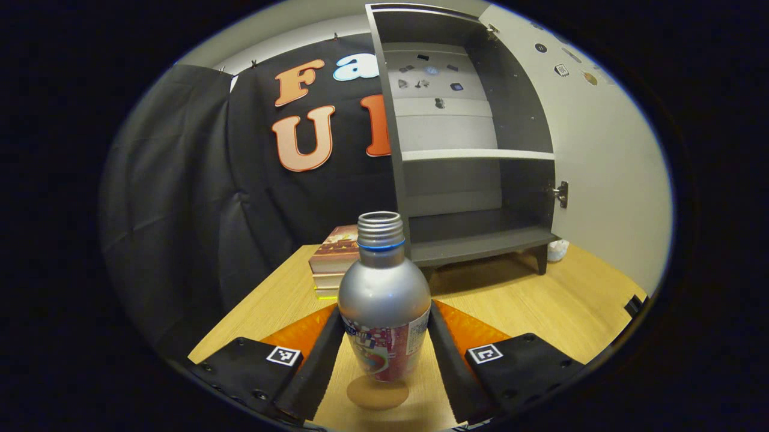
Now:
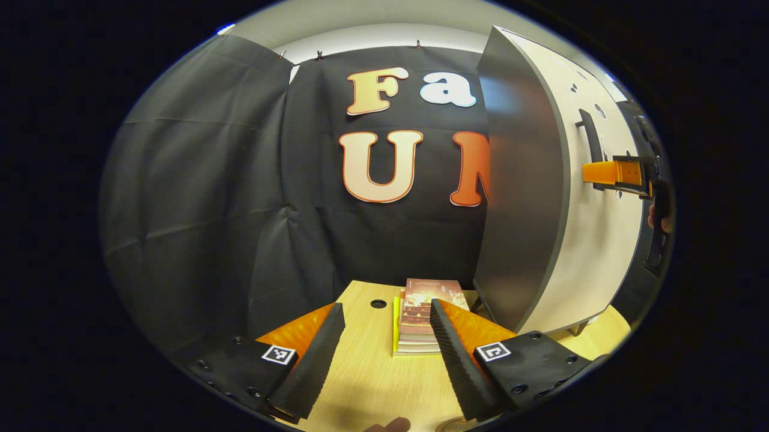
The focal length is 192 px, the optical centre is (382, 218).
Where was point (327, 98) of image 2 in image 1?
[261, 97]
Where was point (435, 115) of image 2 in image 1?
[347, 90]
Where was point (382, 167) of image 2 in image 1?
[307, 140]
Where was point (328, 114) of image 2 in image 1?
[262, 110]
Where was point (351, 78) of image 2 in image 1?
[277, 77]
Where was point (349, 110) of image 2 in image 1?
[277, 103]
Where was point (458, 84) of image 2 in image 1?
[366, 61]
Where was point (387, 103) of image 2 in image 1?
[306, 90]
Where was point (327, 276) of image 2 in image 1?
[284, 247]
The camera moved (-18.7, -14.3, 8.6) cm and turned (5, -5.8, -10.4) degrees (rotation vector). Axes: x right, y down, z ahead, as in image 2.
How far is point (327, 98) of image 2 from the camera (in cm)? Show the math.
Same point in image 1: (261, 97)
Lens distortion: too large to triangulate
Depth by eye ≈ 69.0 cm
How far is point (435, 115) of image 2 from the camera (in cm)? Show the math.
Same point in image 1: (347, 90)
Lens distortion: too large to triangulate
Depth by eye ≈ 63.0 cm
